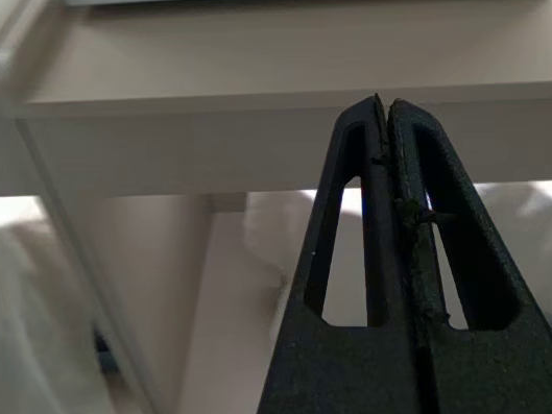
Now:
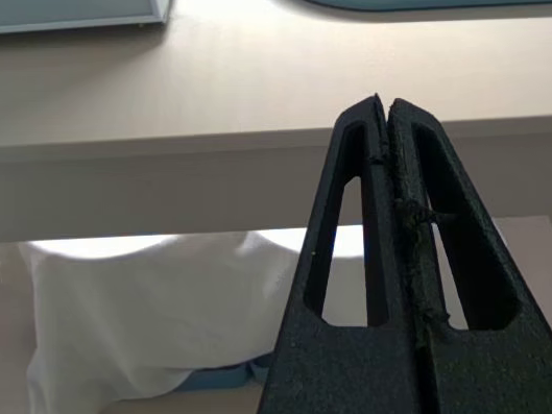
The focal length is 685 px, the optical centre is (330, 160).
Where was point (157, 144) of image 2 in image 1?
out of view
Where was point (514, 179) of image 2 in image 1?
out of view
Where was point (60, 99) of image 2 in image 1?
[486, 45]
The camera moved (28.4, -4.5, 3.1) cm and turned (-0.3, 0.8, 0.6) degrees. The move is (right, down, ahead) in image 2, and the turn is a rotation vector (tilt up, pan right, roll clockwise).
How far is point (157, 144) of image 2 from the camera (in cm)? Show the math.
In image 1: out of view, so can't triangulate
Depth by eye ~ 42.8 cm
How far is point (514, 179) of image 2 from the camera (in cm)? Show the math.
In image 1: out of view, so can't triangulate
Depth by eye ~ 45.8 cm
